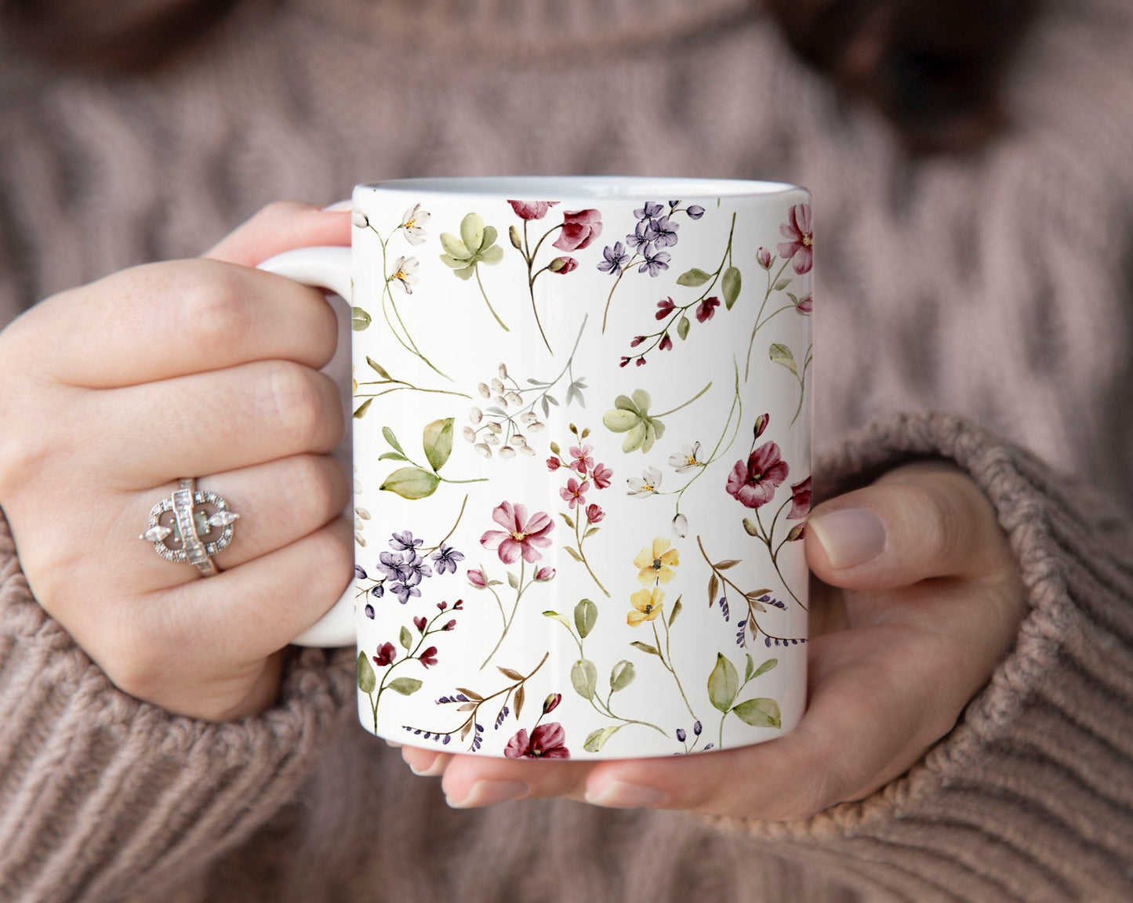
(1) What distance separates the diamond ring near (x=190, y=527) from the camera?
A: 535 millimetres
B: 151 millimetres
C: 284 millimetres
Solution: C
(2) Depth reading at the ceramic mug near (x=575, y=462)?
A: 255 millimetres
B: 119 millimetres
Solution: A
(3) Tell me the distance from the viewpoint to the mug rim near (x=586, y=186).
A: 301 millimetres
B: 636 millimetres
C: 924 millimetres
D: 438 millimetres
Solution: A
(4) Distance, the spot at pixel (x=328, y=233) to the ceramic mug near (x=575, y=462)?
A: 82 millimetres
B: 133 millimetres
Solution: A
(5) Which sits in front relative to the camera, the spot at pixel (x=443, y=634) or the spot at pixel (x=328, y=233)?
A: the spot at pixel (x=328, y=233)
B: the spot at pixel (x=443, y=634)
Solution: B
(6) If you stretched a string from the diamond ring near (x=190, y=527) straight to the mug rim near (x=586, y=186), how long would it be?
A: 28 millimetres
B: 64 millimetres
C: 96 millimetres
D: 42 millimetres
Solution: C
(7) Camera distance of the spot at pixel (x=671, y=742)?
A: 263 millimetres
B: 370 millimetres
Solution: A
